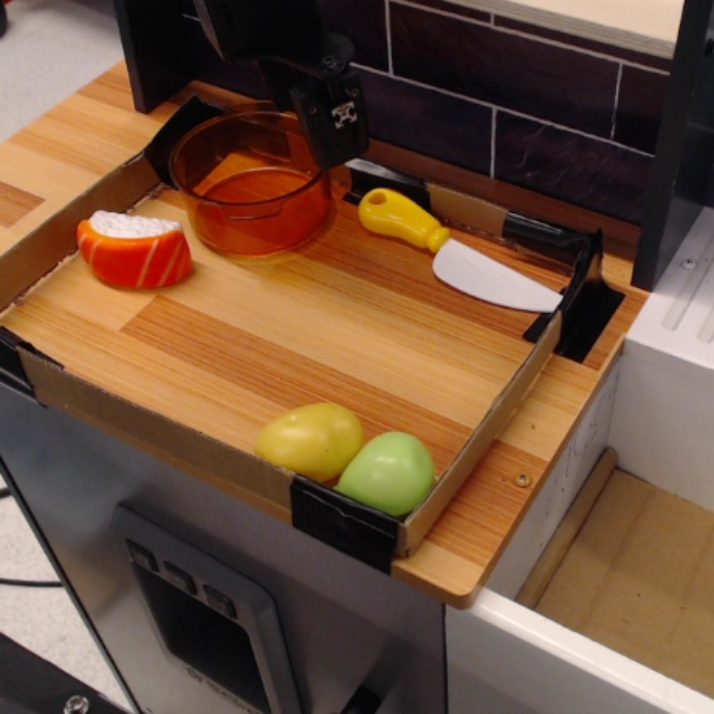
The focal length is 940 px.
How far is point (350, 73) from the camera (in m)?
0.415
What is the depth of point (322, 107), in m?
0.415
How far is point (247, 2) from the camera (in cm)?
39.5
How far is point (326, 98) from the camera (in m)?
0.411
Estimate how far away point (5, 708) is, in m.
0.254
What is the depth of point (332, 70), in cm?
39.3
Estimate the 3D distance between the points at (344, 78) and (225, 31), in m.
0.053
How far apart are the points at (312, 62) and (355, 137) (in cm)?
5.4
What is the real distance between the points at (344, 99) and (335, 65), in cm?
1.8
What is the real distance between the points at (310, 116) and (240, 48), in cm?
4.1
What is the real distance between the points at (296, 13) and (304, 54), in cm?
2.2
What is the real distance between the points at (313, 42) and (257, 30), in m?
0.024
